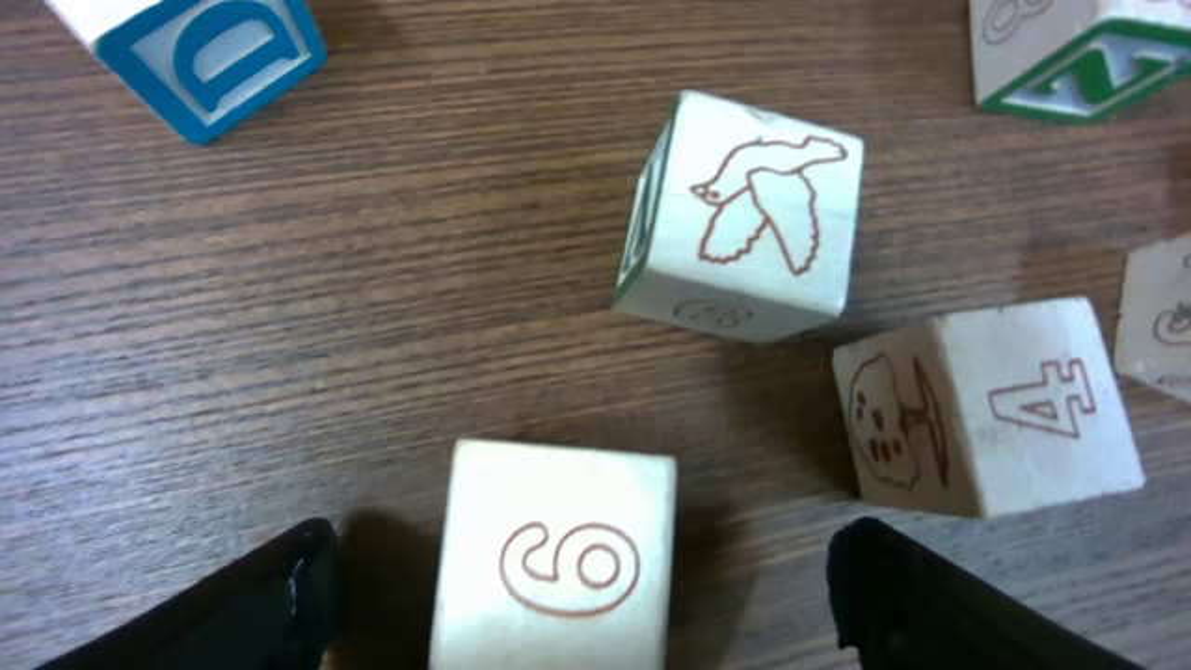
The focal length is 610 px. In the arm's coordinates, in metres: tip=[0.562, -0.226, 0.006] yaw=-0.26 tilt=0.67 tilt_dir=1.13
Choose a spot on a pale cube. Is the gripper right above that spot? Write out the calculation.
Pale cube: pixel (561, 512)
Spot straight below the gripper: (589, 549)
Error right in the image ≈ -0.006 m
Error up in the image ≈ 0.007 m
Image right, in the arm's axes = (cos(yaw), sin(yaw)) = (cos(-0.26), sin(-0.26)) = (0.966, -0.257)
Image up, in the arm's axes = (-sin(yaw), cos(yaw)) = (0.257, 0.966)
Move = error right * image right + error up * image up = -0.006 * (0.966, -0.257) + 0.007 * (0.257, 0.966) = (-0.004, 0.008) m
New position = tip + move = (0.562, -0.226) + (-0.004, 0.008) = (0.558, -0.218) m
Length of the move = sqrt((-0.004)^2 + 0.008^2) = 0.009 m
Lined up (within 0.02 m)? 0.009 < 0.02, so yes
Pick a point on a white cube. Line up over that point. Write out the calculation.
White cube: pixel (741, 231)
Spot straight below the gripper: (589, 549)
Error right in the image ≈ 0.020 m
Error up in the image ≈ 0.048 m
Image right, in the arm's axes = (cos(yaw), sin(yaw)) = (cos(-0.26), sin(-0.26)) = (0.966, -0.257)
Image up, in the arm's axes = (-sin(yaw), cos(yaw)) = (0.257, 0.966)
Move = error right * image right + error up * image up = 0.020 * (0.966, -0.257) + 0.048 * (0.257, 0.966) = (0.032, 0.041) m
New position = tip + move = (0.562, -0.226) + (0.032, 0.041) = (0.594, -0.185) m
Length of the move = sqrt(0.032^2 + 0.041^2) = 0.052 m
Lined up before moving (within 0.02 m)? 0.052 >= 0.02, so no
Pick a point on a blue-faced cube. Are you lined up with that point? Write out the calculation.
Blue-faced cube: pixel (209, 56)
Spot straight below the gripper: (589, 549)
Error right in the image ≈ -0.063 m
Error up in the image ≈ 0.077 m
Image right, in the arm's axes = (cos(yaw), sin(yaw)) = (cos(-0.26), sin(-0.26)) = (0.966, -0.257)
Image up, in the arm's axes = (-sin(yaw), cos(yaw)) = (0.257, 0.966)
Move = error right * image right + error up * image up = -0.063 * (0.966, -0.257) + 0.077 * (0.257, 0.966) = (-0.041, 0.091) m
New position = tip + move = (0.562, -0.226) + (-0.041, 0.091) = (0.521, -0.135) m
Length of the move = sqrt((-0.041)^2 + 0.091^2) = 0.100 m
Lined up (within 0.02 m)? 0.100 >= 0.02, so no
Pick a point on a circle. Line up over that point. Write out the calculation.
Circle: pixel (713, 315)
Spot straight below the gripper: (589, 549)
Error right in the image ≈ 0.021 m
Error up in the image ≈ 0.039 m
Image right, in the arm's axes = (cos(yaw), sin(yaw)) = (cos(-0.26), sin(-0.26)) = (0.966, -0.257)
Image up, in the arm's axes = (-sin(yaw), cos(yaw)) = (0.257, 0.966)
Move = error right * image right + error up * image up = 0.021 * (0.966, -0.257) + 0.039 * (0.257, 0.966) = (0.030, 0.032) m
New position = tip + move = (0.562, -0.226) + (0.030, 0.032) = (0.592, -0.194) m
Length of the move = sqrt(0.030^2 + 0.032^2) = 0.044 m
Lined up before moving (within 0.02 m)? 0.044 >= 0.02, so no
